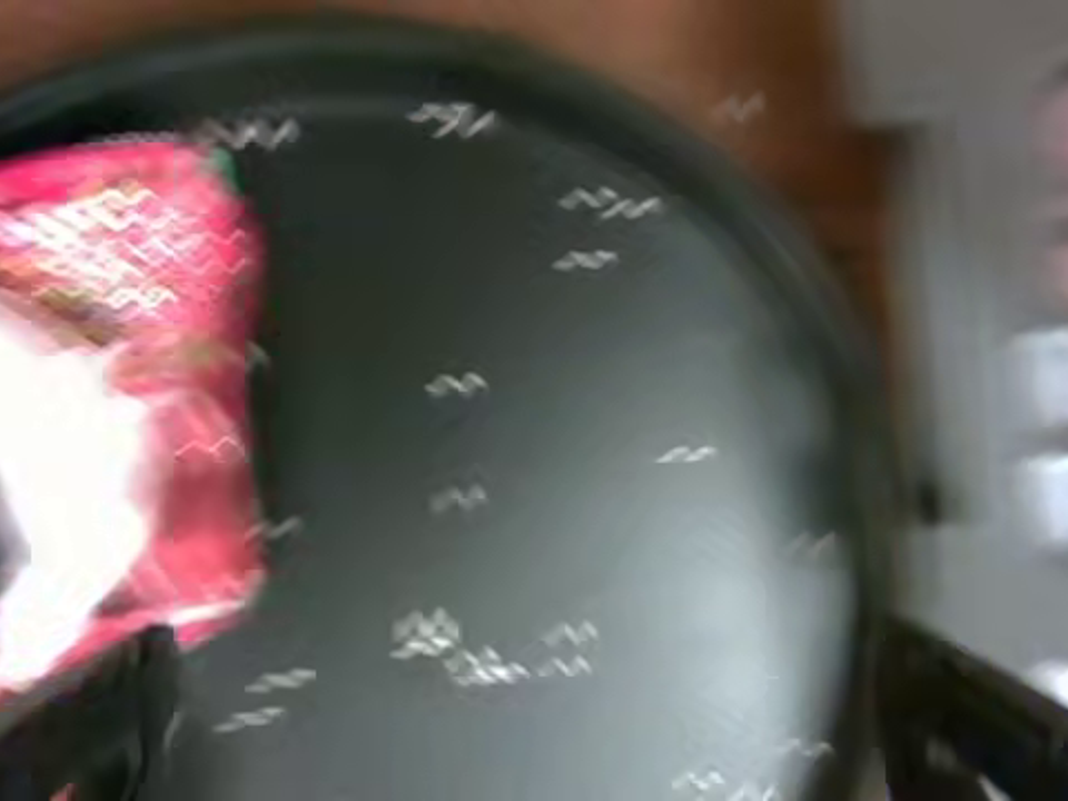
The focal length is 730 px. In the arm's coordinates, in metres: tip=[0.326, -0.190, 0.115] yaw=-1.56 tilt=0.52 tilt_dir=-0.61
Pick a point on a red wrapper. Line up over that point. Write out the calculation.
Red wrapper: pixel (130, 334)
Going straight down, the gripper lands at: (395, 499)
Offset right in the picture ≈ -0.066 m
Offset up in the picture ≈ 0.046 m
Picture right, in the arm's axes = (cos(yaw), sin(yaw)) = (cos(-1.56), sin(-1.56)) = (0.011, -1.000)
Picture up, in the arm's axes = (-sin(yaw), cos(yaw)) = (1.000, 0.011)
Move = offset right * picture right + offset up * picture up = -0.066 * (0.011, -1.000) + 0.046 * (1.000, 0.011) = (0.045, 0.067) m
Target = tip + move = (0.326, -0.190) + (0.045, 0.067) = (0.371, -0.123) m
Length of the move = sqrt(0.045^2 + 0.067^2) = 0.081 m
Lined up to begin with (within 0.02 m)? 0.081 >= 0.02, so no
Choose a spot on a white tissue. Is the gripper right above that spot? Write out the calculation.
White tissue: pixel (14, 406)
Going straight down, the gripper lands at: (395, 499)
Offset right in the picture ≈ -0.087 m
Offset up in the picture ≈ 0.029 m
Picture right, in the arm's axes = (cos(yaw), sin(yaw)) = (cos(-1.56), sin(-1.56)) = (0.011, -1.000)
Picture up, in the arm's axes = (-sin(yaw), cos(yaw)) = (1.000, 0.011)
Move = offset right * picture right + offset up * picture up = -0.087 * (0.011, -1.000) + 0.029 * (1.000, 0.011) = (0.028, 0.087) m
Target = tip + move = (0.326, -0.190) + (0.028, 0.087) = (0.354, -0.103) m
Length of the move = sqrt(0.028^2 + 0.087^2) = 0.091 m
Lined up (within 0.02 m)? 0.091 >= 0.02, so no
